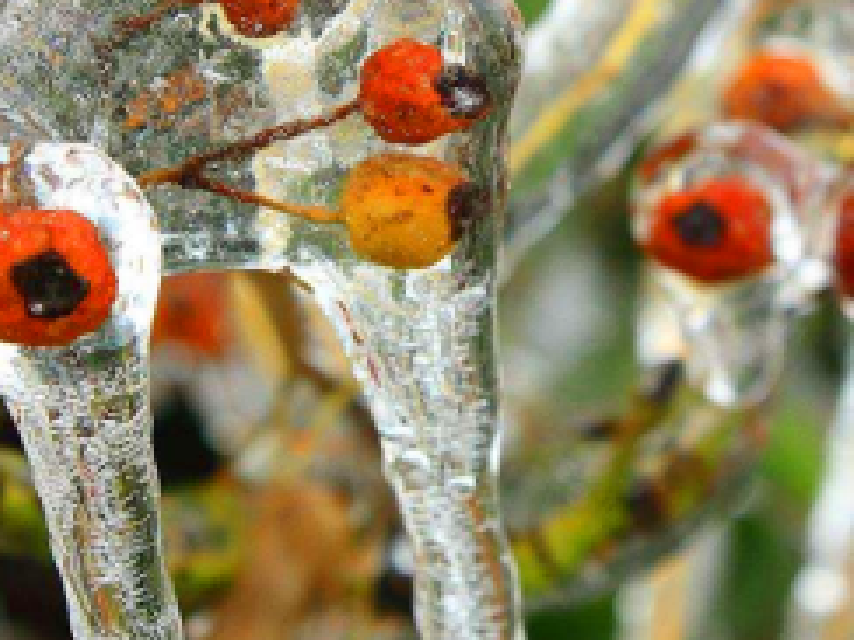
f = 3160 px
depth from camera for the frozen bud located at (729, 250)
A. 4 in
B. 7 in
B
